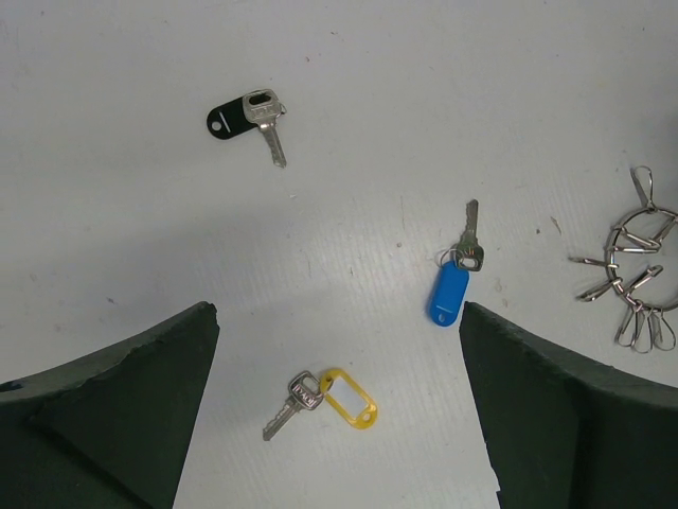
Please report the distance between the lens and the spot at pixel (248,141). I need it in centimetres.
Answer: approximately 28.2 centimetres
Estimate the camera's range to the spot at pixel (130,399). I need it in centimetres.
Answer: approximately 8.8 centimetres
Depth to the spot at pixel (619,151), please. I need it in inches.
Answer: approximately 12.9 inches
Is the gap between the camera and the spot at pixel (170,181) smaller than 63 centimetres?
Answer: yes
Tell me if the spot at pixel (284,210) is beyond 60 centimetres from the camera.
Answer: no
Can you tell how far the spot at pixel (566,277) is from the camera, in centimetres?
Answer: approximately 31.6 centimetres
